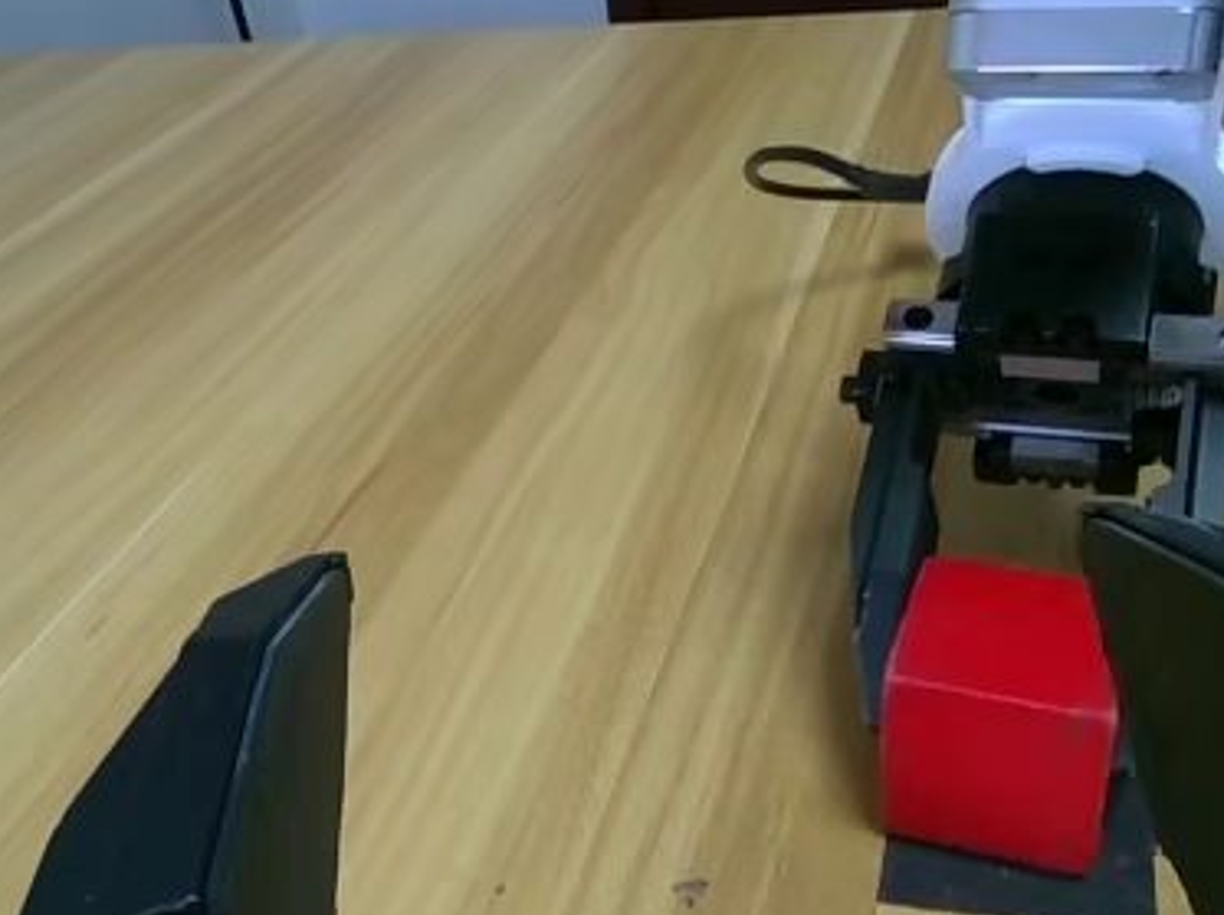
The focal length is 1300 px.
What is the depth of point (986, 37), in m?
0.242
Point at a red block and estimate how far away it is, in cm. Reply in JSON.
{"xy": [999, 729], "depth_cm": 22.6}
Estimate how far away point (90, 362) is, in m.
0.467
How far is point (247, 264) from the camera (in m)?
0.521
